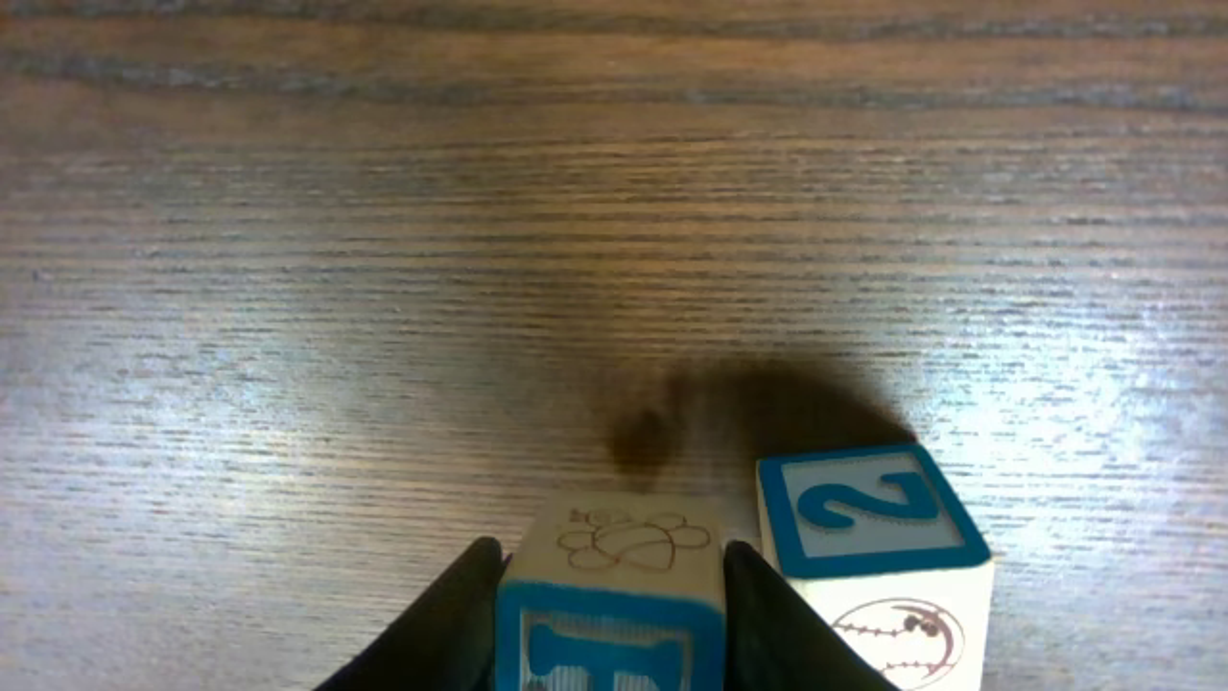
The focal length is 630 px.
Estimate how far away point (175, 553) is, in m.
0.14
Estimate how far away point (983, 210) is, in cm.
9.2
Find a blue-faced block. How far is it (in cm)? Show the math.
Location: (611, 588)
Edges: (499, 592), (722, 592)
Size in pixels = 722 - 499 = 223 px
Real size ≈ 2.8 cm
Depth = focal length * real size / size in pixels = 630 * 2.8 / 223 = 7.9 cm
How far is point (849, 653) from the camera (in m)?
0.06
